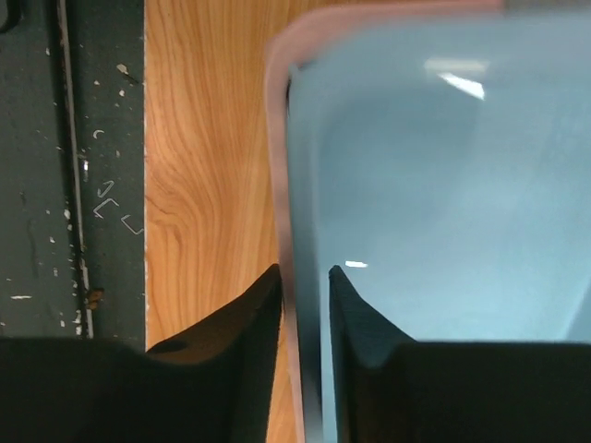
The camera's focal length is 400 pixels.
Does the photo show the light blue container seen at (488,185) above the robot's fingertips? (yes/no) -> Yes
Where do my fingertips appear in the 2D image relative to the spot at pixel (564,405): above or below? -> Above
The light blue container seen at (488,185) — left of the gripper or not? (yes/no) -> No
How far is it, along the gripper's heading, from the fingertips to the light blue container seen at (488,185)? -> Around 2.9 in
